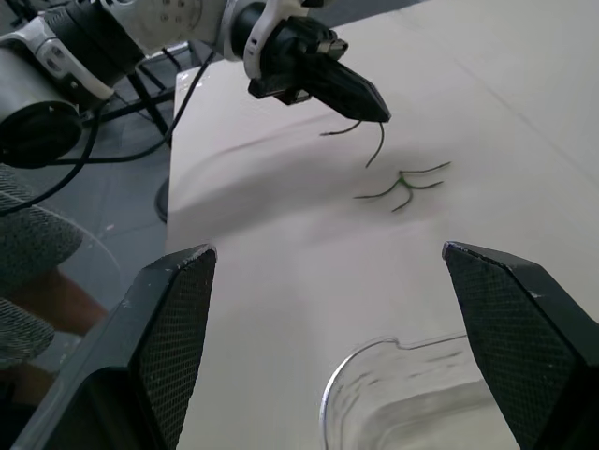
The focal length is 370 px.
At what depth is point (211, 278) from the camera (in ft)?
0.314

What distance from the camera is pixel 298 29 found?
0.885 ft

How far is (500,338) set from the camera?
0.246 ft

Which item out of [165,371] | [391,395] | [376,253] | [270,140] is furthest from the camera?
[270,140]

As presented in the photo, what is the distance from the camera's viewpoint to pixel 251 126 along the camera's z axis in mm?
473

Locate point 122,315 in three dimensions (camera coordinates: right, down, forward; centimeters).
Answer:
(-3.1, 1.5, 6.2)

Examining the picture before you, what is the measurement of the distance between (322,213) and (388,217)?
0.204ft

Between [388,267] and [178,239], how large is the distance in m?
0.211

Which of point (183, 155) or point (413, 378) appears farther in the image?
point (183, 155)

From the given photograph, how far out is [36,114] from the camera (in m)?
0.260

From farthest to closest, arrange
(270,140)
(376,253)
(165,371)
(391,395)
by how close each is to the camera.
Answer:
(270,140), (376,253), (391,395), (165,371)

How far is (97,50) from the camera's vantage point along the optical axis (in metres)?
0.271

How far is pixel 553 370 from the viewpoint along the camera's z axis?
0.060 meters

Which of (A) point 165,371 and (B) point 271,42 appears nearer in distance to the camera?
(A) point 165,371

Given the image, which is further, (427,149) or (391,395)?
(427,149)

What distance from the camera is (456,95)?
424 mm

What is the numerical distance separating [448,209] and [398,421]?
179 millimetres

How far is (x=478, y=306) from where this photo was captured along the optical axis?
84 mm

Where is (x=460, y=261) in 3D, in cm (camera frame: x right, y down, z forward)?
(4.1, 0.9, 9.3)

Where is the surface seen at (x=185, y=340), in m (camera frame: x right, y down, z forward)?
(-0.023, 0.023, 0.074)

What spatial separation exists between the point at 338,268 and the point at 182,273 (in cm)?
23.9

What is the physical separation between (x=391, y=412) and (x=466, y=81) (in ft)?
1.267

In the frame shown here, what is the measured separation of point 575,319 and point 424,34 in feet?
1.898
